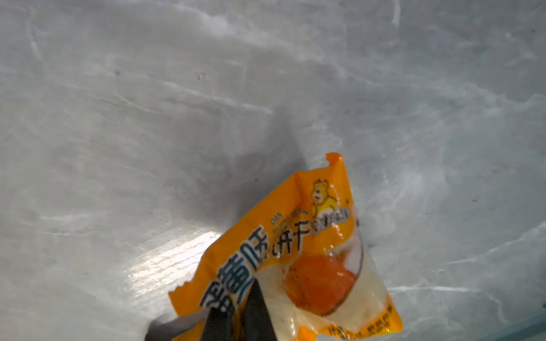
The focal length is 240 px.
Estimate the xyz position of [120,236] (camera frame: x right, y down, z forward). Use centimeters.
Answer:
(-8.0, 3.2, 12.0)

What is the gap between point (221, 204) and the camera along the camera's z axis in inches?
4.86

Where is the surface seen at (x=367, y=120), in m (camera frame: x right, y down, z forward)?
(0.044, -0.023, 0.124)

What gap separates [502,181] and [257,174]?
0.405 feet

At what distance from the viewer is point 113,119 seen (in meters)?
0.10

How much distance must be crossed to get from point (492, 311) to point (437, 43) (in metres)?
0.14

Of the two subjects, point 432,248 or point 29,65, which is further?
point 432,248

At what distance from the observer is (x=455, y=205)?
0.467 ft

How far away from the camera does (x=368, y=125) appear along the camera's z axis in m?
0.12

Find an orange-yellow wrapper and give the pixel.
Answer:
(312, 238)

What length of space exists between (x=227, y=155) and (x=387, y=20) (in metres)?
0.09

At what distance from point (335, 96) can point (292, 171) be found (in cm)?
3.9

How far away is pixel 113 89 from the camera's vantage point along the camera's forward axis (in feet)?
0.33

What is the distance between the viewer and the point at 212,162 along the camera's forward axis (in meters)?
0.12

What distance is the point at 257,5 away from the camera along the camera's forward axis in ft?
0.34

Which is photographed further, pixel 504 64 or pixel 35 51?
pixel 504 64

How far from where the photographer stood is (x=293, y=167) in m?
0.12
